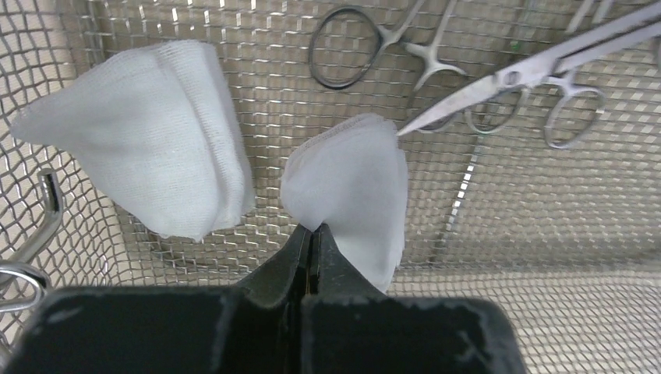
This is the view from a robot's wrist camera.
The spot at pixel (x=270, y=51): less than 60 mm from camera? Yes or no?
No.
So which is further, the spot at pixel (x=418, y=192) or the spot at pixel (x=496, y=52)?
spot at pixel (x=418, y=192)
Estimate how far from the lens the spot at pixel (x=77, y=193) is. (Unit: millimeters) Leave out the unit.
131
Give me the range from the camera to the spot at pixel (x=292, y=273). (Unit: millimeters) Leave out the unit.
87
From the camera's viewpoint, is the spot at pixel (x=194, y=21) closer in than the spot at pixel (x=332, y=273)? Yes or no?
No.
